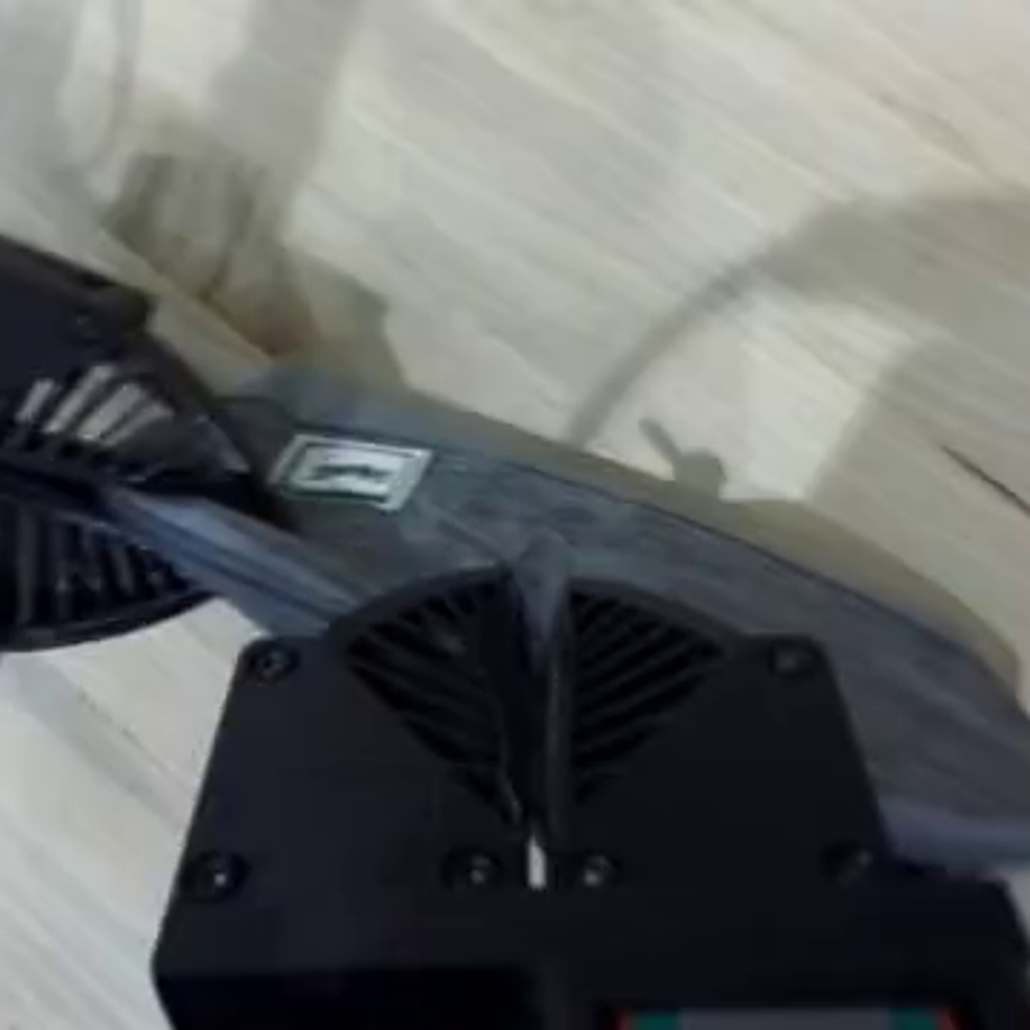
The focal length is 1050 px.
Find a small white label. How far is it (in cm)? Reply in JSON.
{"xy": [330, 470], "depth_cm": 24.4}
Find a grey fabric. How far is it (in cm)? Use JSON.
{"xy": [985, 796], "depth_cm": 20.2}
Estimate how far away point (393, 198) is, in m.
0.296
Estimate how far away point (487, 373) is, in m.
0.296
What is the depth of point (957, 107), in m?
0.252
